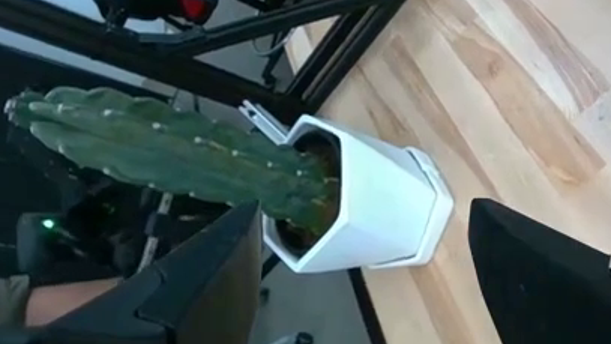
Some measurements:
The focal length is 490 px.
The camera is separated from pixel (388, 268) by 53 cm.
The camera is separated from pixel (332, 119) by 67 cm.
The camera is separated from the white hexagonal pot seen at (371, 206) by 41 cm.
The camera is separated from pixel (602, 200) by 36 cm.
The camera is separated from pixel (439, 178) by 49 cm.
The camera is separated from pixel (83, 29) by 54 cm.
